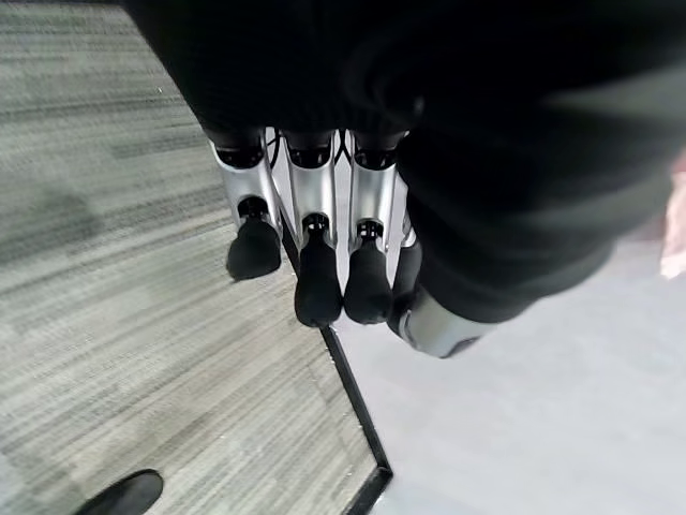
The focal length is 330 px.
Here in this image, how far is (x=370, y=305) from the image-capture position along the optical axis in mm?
130

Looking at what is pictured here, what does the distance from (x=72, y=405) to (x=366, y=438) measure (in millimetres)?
664

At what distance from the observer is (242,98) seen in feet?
0.261

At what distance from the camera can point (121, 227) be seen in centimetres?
50.1

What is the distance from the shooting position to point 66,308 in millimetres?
446

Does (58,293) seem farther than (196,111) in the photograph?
Yes

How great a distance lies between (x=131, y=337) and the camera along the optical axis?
0.500 meters

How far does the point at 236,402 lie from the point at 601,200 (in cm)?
66.2

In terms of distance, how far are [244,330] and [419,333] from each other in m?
0.576

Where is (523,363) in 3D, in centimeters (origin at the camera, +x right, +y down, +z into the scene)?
(26.7, 13.2, 51.5)

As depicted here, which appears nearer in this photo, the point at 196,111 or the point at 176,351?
the point at 196,111

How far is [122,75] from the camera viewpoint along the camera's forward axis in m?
0.518

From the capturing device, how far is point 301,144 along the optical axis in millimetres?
125

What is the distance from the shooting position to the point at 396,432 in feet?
2.605

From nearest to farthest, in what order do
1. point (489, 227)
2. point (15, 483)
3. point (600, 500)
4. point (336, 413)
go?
point (489, 227)
point (15, 483)
point (600, 500)
point (336, 413)

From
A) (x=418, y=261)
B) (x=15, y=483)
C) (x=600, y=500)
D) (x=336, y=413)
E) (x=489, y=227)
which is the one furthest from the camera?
(x=336, y=413)

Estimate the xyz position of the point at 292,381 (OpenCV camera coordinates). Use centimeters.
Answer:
(-12.4, 22.4, 71.9)

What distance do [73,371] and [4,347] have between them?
7.9 centimetres

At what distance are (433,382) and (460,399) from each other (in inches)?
2.20

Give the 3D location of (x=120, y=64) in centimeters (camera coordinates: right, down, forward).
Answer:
(-35.4, -32.7, 51.6)

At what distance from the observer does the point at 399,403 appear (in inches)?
29.29

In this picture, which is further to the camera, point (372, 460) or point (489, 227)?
point (372, 460)

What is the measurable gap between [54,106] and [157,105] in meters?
0.142
